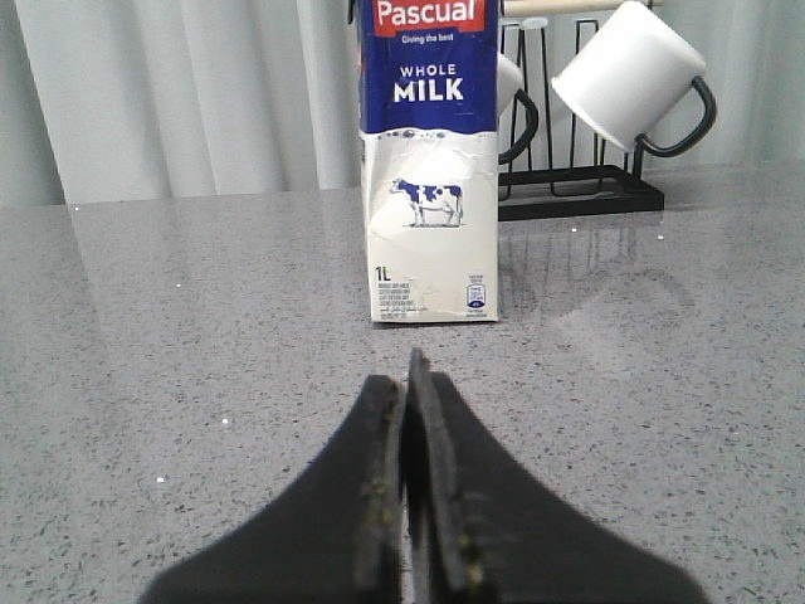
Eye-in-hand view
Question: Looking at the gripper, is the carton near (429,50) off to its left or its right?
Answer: Right.

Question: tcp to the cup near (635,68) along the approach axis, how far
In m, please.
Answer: 0.405m.

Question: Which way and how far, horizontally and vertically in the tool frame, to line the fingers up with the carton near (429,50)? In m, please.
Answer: Right: 0.017m, up: 0.069m.

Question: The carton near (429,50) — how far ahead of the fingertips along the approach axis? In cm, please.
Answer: 22.9cm.

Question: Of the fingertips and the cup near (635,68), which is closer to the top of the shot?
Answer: The cup near (635,68).

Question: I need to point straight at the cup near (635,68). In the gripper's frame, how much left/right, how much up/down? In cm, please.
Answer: Right: 18.4cm, up: 5.4cm.

